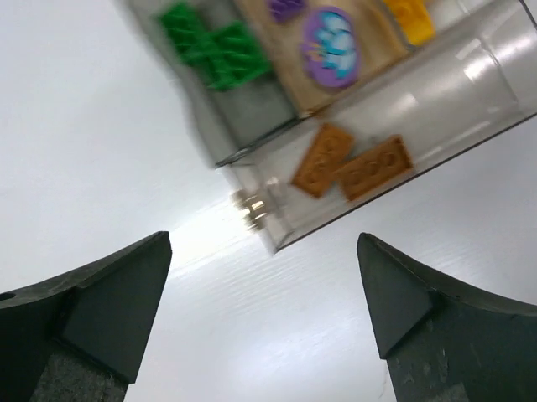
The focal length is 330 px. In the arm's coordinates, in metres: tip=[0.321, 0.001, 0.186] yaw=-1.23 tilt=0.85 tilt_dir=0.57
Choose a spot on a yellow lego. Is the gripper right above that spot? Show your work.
Yellow lego: at (411, 14)
Spot straight below the gripper: (313, 210)
Gap right in the picture ≈ 0.076 m
Gap up in the picture ≈ 0.149 m
Picture right, in the arm's axes = (cos(yaw), sin(yaw)) = (cos(-1.23), sin(-1.23)) = (0.334, -0.942)
Picture up, in the arm's axes = (-sin(yaw), cos(yaw)) = (0.942, 0.334)
Move = gap right * picture right + gap up * picture up = 0.076 * (0.334, -0.942) + 0.149 * (0.942, 0.334) = (0.166, -0.022) m
Target = tip + move = (0.321, 0.001) + (0.166, -0.022) = (0.487, -0.021) m
Length of the move = sqrt(0.166^2 + (-0.022)^2) = 0.167 m
Lined up (within 0.02 m)? 0.167 >= 0.02, so no
